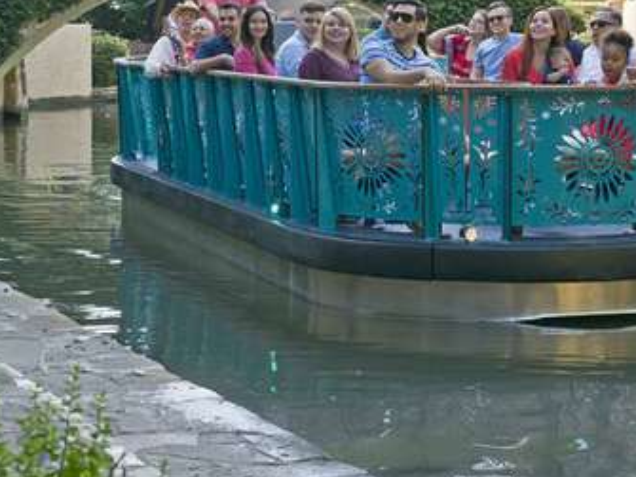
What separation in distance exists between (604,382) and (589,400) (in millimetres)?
437

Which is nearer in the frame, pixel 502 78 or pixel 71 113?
pixel 502 78

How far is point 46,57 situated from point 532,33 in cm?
2511

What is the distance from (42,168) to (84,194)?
11.3 ft

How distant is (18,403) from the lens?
6.63m

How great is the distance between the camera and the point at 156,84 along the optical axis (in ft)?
56.1

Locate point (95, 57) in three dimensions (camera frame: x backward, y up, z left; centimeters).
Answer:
(-4201, 371, 457)

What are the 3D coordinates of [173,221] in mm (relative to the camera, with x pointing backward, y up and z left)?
(-16210, 136, 1147)

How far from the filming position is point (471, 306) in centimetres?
1167

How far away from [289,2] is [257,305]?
4545 cm

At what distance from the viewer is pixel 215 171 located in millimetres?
15076

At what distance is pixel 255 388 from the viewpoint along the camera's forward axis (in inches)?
400

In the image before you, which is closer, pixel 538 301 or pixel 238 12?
pixel 538 301

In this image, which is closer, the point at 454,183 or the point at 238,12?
the point at 454,183

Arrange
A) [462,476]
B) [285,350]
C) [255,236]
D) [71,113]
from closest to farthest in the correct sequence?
[462,476] < [285,350] < [255,236] < [71,113]

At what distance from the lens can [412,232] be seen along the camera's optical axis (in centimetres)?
1193

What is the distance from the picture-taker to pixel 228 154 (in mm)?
14537

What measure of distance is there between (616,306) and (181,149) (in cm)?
551

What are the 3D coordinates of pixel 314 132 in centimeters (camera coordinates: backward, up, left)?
(-1227, 64, 2)

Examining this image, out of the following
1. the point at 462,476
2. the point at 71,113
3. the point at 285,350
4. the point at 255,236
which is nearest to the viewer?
the point at 462,476

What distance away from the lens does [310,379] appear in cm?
1032

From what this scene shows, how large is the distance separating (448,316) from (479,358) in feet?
2.86

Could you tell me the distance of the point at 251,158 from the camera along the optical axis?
13895mm
